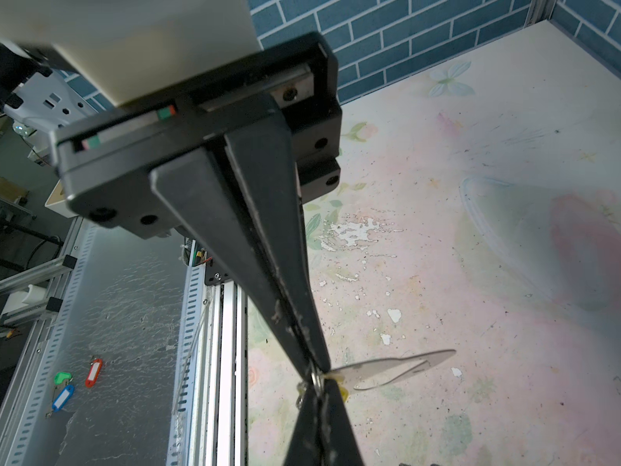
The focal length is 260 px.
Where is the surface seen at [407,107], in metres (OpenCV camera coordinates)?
(0.210, -0.251, 0.567)

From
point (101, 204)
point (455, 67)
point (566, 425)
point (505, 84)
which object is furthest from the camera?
point (455, 67)

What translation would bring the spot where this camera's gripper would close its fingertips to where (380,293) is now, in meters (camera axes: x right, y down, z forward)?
(0.108, 0.036, 0.312)

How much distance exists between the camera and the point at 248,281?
2.79 inches

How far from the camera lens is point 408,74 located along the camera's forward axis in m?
0.662

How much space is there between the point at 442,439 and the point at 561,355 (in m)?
0.171

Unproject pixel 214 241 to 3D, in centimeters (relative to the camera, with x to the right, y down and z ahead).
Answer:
(-2.5, 0.2, 6.9)

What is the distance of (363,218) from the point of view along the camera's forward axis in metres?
0.478

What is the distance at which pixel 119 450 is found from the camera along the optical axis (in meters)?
0.432

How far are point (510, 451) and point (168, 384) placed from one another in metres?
0.505

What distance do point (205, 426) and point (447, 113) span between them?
677 millimetres

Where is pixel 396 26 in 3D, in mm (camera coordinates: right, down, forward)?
(187, -416, 580)

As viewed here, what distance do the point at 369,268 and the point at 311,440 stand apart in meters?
0.377

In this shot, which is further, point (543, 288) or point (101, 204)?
point (543, 288)

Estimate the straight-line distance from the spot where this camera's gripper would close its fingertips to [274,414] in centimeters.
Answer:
34.9

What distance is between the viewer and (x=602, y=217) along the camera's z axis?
0.350m

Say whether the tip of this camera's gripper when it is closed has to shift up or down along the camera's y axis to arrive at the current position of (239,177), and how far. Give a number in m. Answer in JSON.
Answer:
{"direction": "up", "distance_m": 0.068}

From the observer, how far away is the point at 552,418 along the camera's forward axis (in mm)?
277

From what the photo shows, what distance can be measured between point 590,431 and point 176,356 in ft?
1.922

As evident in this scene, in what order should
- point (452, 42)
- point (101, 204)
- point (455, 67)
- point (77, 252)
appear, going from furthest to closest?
point (77, 252) → point (452, 42) → point (455, 67) → point (101, 204)

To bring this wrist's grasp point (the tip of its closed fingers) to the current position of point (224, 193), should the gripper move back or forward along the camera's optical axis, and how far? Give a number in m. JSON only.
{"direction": "back", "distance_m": 0.022}

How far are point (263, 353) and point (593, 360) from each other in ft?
1.409

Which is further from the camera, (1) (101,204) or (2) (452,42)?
(2) (452,42)

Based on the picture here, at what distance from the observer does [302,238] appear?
0.074m

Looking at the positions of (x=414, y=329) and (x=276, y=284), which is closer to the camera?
(x=276, y=284)

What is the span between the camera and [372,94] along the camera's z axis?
2.045 ft

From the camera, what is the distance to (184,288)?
0.545 metres
